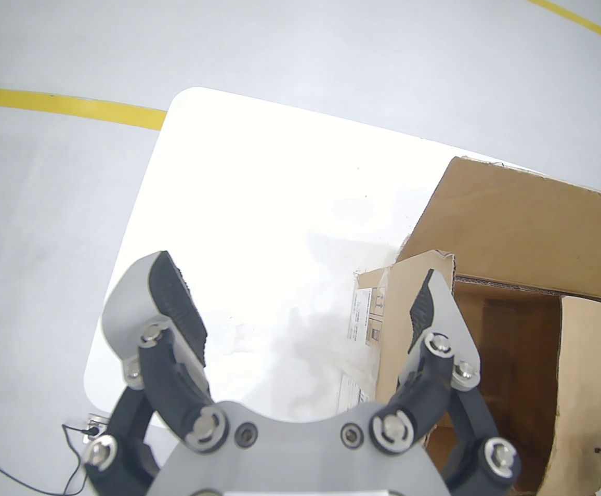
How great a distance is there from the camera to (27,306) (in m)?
0.931

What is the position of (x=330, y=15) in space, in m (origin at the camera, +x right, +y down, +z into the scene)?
(0.152, -1.187, 1.252)

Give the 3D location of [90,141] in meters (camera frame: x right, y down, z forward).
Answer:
(-0.944, -0.481, 1.076)

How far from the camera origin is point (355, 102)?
117.4cm

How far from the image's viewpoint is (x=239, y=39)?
3.945 ft

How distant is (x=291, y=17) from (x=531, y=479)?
1781mm

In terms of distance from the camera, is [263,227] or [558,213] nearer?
[558,213]

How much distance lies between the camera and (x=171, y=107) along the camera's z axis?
456 mm

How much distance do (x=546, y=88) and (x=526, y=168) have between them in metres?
0.545

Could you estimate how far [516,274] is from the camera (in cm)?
25.3

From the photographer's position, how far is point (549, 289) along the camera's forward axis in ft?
0.861

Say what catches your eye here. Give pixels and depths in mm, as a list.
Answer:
- box (523, 223): 211 mm

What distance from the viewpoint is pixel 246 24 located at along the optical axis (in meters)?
1.220

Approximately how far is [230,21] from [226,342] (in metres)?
1.546

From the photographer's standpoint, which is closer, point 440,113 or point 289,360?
point 289,360

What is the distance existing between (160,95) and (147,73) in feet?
0.484

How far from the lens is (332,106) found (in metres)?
1.165

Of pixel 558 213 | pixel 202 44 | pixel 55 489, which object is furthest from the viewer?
pixel 202 44
